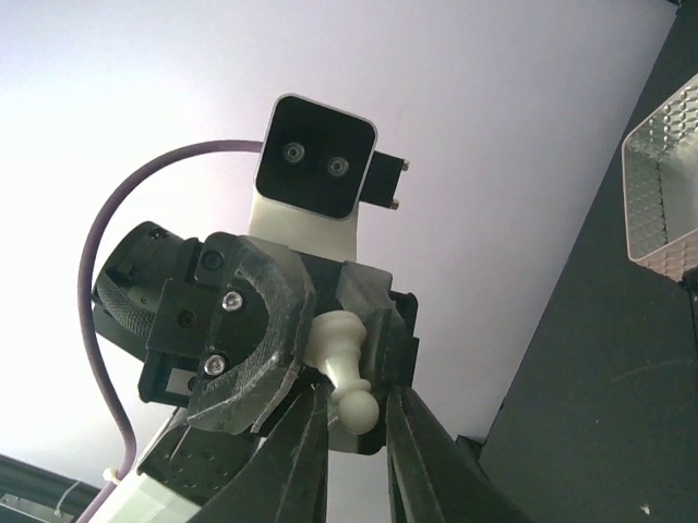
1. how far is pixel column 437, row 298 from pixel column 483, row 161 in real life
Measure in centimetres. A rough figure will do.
Approximately 21 cm.
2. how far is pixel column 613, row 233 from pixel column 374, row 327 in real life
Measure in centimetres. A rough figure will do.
Approximately 51 cm.
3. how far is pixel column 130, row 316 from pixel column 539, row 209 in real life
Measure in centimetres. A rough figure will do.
Approximately 58 cm.
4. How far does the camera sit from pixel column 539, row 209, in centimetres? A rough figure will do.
Approximately 63 cm.
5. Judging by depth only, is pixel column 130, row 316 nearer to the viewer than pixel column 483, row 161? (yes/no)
Yes.
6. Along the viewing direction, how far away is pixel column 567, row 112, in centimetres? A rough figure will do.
Approximately 62 cm.
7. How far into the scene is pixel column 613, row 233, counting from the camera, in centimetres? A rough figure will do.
Approximately 50 cm.
